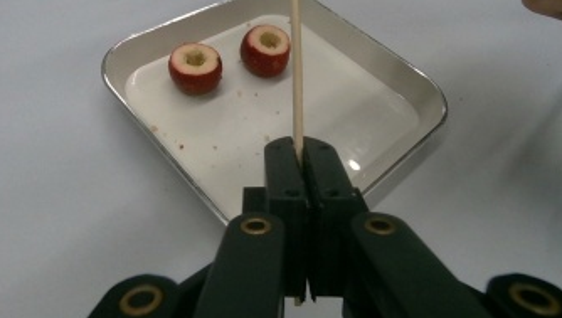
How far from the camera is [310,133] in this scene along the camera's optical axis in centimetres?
20.0

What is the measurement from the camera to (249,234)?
0.228 feet

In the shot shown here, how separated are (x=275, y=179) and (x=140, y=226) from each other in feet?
0.310

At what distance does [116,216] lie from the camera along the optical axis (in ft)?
0.519

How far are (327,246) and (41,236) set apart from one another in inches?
5.14

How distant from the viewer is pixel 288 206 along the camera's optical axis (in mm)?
81

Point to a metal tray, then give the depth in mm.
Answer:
(408, 78), 224 mm

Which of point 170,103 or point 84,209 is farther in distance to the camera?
point 170,103

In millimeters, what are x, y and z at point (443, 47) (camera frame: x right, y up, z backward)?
(119, 82, -272)

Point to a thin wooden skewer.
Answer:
(296, 46)

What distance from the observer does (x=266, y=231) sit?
0.231 feet

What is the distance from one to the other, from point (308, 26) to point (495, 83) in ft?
0.438

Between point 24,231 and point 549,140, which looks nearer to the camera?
point 24,231

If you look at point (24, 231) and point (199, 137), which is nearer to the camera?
point (24, 231)

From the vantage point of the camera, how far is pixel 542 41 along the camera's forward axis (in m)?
0.297

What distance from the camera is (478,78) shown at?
0.256 metres

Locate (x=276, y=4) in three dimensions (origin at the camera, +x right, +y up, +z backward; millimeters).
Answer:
(-3, 110, -255)

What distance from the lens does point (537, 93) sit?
0.841ft

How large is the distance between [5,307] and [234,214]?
0.094m
